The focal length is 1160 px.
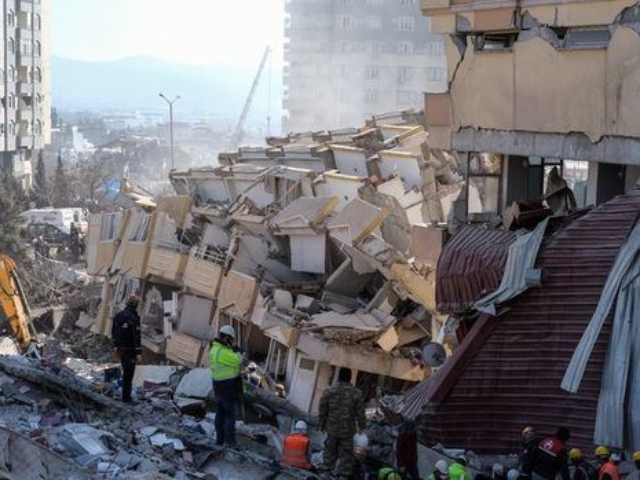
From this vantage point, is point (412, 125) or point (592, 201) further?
point (412, 125)

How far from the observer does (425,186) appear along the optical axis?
20003 millimetres

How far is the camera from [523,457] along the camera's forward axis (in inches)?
361

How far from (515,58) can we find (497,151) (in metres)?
1.04

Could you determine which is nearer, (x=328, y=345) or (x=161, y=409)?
(x=161, y=409)

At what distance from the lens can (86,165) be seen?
75.4 m

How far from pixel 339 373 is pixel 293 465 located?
700cm

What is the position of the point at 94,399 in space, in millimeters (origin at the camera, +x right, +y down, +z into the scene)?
(-2281, 1614, 11791)

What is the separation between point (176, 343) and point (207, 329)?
65 centimetres

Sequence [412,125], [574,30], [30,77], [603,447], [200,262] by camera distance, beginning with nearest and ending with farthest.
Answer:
[603,447] < [574,30] < [200,262] < [412,125] < [30,77]

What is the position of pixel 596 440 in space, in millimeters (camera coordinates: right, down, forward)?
(2172, 1578, 9089)

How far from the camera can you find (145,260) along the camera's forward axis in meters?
21.9

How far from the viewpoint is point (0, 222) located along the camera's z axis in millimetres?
37965

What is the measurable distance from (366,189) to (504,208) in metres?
6.35

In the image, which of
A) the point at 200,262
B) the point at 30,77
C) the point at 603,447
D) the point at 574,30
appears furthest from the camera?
the point at 30,77

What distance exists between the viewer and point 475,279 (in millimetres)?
10633

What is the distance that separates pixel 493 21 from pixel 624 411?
4.45 meters

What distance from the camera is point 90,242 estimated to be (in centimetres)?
2515

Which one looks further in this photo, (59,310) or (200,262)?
(59,310)

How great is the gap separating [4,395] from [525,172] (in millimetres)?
5948

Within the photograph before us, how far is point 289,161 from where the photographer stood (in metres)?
23.2

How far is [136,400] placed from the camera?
12.6 meters

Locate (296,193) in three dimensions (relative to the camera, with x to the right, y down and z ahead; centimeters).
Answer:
(-41, -83, 2059)
